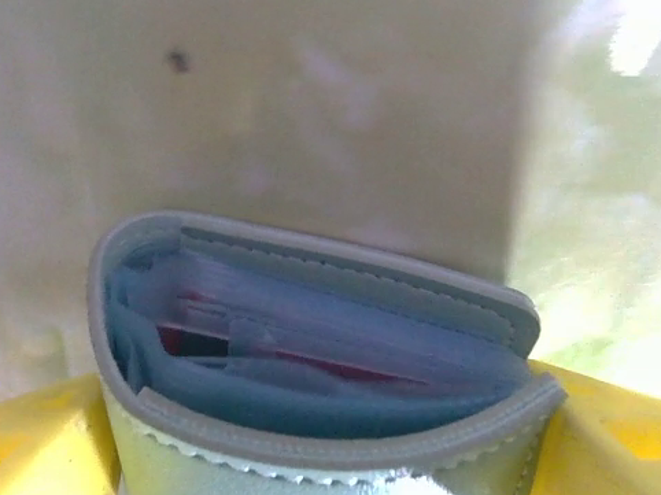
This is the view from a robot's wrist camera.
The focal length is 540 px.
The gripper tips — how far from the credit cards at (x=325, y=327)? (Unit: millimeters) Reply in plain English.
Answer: Distance from the claw tips to the credit cards at (x=325, y=327) is estimated at 20 mm.
